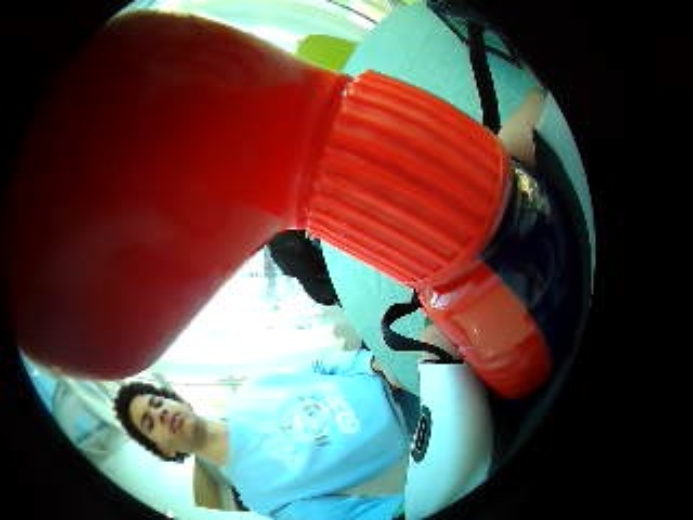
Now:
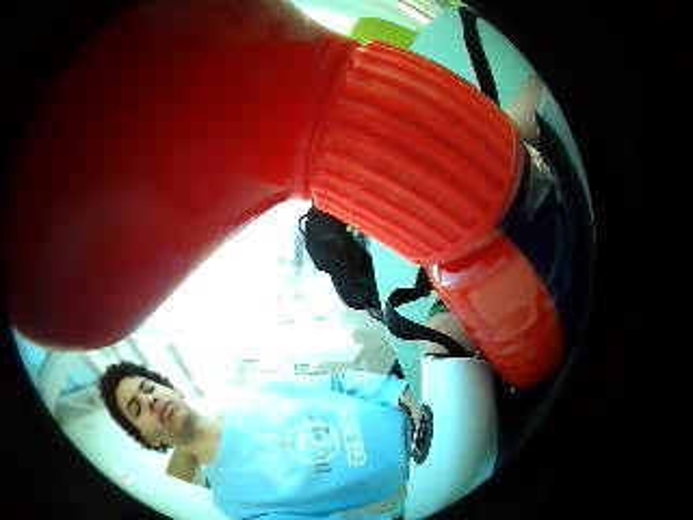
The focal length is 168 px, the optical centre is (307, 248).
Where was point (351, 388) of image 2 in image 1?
[332, 368]
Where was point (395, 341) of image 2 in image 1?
[351, 316]
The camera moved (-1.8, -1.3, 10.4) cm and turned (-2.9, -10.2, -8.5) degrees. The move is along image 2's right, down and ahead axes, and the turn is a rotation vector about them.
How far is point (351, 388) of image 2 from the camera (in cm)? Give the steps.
In image 1: (332, 368)
Lens distortion: too large to triangulate
Depth by eye ~ 37.6 cm
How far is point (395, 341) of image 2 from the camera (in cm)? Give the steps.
In image 1: (351, 316)
Lens distortion: too large to triangulate
Depth by eye ~ 29.0 cm
